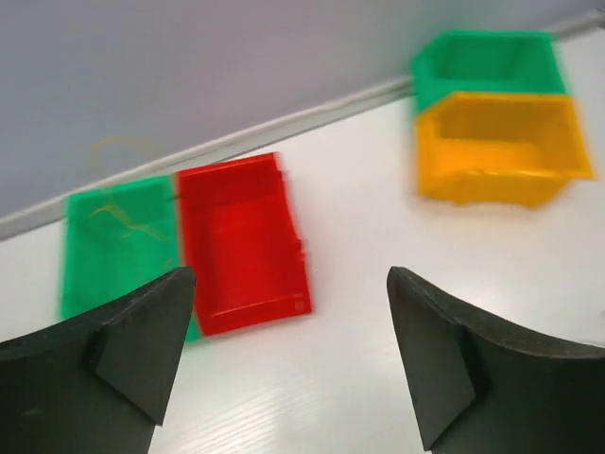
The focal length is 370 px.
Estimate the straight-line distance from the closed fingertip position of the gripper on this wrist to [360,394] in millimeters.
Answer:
281

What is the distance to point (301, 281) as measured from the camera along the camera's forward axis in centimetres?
38.3

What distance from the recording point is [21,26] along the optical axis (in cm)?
33.1

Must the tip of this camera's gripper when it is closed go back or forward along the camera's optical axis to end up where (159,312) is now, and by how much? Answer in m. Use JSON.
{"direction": "back", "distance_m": 0.050}

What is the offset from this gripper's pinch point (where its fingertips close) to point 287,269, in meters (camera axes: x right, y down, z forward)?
(-0.014, 0.026, 0.276)

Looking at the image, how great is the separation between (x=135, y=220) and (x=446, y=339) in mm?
447

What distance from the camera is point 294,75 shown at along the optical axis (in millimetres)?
511

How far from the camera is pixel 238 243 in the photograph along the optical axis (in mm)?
455

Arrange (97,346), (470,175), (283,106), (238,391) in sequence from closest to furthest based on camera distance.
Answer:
(97,346) → (238,391) → (470,175) → (283,106)

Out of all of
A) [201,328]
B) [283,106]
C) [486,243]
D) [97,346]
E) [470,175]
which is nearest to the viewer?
[97,346]

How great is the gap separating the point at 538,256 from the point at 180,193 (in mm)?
428

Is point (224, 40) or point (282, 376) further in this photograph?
point (224, 40)

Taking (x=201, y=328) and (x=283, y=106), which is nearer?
(x=201, y=328)

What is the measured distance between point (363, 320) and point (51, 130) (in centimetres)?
41.9

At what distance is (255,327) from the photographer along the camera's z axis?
41.5 centimetres

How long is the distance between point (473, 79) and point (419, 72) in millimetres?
99

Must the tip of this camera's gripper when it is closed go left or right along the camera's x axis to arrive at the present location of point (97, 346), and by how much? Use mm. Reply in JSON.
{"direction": "left", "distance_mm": 34}

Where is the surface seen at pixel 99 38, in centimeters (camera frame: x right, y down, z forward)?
(-20.6, -19.4, 36.6)

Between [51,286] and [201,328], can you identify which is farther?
[51,286]

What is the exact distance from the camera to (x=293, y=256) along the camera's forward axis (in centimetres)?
38.7

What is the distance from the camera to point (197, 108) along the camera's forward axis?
1.596 ft

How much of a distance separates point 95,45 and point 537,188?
0.508 meters

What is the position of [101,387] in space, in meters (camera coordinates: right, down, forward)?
(-0.036, 0.027, 0.065)

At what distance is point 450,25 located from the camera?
55.8cm

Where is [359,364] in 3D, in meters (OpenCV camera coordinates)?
(0.058, 0.140, 0.392)

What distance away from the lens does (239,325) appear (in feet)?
1.274

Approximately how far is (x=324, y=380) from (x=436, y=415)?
339 millimetres
